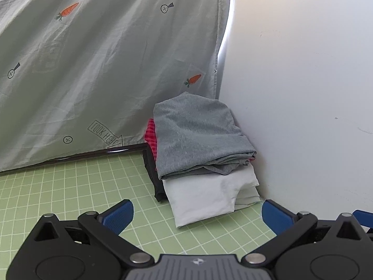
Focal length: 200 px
Question: Not the length, the width: how wide is the white garment at (206, 195) (cm)?
Answer: ~10.9 cm

Question: What's the depth to the white garment at (206, 195) (cm)?
Answer: ~42.4 cm

